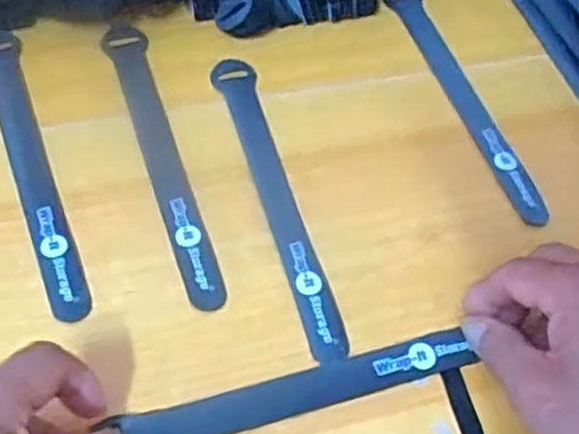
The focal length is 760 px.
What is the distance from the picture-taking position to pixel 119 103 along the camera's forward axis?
0.44 meters

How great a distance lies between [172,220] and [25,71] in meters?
0.14

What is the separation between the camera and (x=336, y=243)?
0.40 m

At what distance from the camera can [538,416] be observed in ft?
1.02

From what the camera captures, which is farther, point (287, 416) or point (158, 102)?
point (158, 102)

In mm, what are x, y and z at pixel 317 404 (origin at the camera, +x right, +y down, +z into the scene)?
(13, 88, 356)

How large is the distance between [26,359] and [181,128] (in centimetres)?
18.3

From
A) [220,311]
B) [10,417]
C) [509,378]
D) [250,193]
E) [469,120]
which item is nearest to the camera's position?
[10,417]

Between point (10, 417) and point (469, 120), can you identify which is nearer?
point (10, 417)

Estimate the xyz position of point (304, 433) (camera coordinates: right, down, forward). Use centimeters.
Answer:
(0.7, 9.8, 34.4)

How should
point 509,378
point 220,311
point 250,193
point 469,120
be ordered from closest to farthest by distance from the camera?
point 509,378, point 220,311, point 250,193, point 469,120

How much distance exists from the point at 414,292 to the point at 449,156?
92 mm

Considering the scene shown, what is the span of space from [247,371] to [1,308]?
0.403 feet

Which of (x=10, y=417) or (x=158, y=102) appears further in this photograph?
(x=158, y=102)

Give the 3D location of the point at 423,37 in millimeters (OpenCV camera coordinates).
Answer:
(87, -117, 491)

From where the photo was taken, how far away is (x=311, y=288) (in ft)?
1.25

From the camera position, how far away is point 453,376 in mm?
365

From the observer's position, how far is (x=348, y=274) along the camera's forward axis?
0.39 metres

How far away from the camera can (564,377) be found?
30.7 cm

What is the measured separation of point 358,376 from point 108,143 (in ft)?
0.62

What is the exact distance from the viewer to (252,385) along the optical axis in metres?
0.35

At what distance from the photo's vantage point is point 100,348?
35.6cm

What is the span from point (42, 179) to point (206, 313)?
121mm
